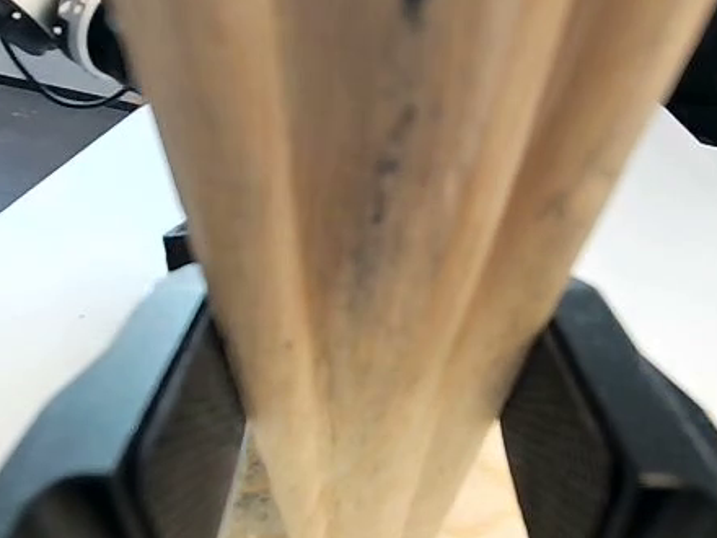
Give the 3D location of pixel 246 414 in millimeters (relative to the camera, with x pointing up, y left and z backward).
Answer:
(-24, 18, -81)

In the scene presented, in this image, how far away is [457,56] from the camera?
0.159 feet

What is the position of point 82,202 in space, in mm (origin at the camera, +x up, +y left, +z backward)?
(48, 202, -359)

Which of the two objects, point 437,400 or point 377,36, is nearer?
point 377,36

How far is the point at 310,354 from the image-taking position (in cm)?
6.8

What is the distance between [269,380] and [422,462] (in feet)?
0.11

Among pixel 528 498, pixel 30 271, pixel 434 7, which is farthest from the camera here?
pixel 30 271

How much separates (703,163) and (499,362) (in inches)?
26.08

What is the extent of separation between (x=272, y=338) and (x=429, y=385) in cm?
2.3

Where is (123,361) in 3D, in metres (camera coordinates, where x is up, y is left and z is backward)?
(-0.011, 0.029, -0.061)

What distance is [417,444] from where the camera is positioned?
0.271 ft

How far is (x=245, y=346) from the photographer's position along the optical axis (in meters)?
0.07

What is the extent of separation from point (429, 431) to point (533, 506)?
0.02 meters

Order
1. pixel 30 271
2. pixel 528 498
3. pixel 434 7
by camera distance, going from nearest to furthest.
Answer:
pixel 434 7 → pixel 528 498 → pixel 30 271

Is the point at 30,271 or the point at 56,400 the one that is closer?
the point at 56,400

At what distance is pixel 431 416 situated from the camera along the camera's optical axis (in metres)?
0.08

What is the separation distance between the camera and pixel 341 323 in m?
0.06

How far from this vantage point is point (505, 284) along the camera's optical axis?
0.202 ft

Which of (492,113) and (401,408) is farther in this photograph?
(401,408)

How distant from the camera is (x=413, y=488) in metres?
0.10

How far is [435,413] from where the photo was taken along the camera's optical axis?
0.08 metres

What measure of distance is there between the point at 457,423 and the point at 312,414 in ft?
0.08
